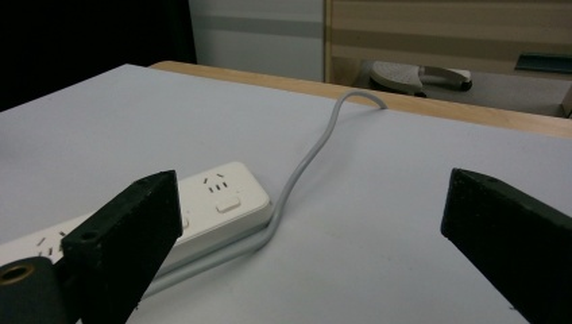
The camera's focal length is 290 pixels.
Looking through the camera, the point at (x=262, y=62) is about 1565 millimeters away.
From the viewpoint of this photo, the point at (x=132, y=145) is 365 millimeters away.
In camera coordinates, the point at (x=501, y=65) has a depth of 1143 millimeters.
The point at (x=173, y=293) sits 204 millimeters from the camera.
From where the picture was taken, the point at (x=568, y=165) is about 284 millimeters away.
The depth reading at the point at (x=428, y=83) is 1760 millimeters.
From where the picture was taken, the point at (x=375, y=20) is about 1245 millimeters away.
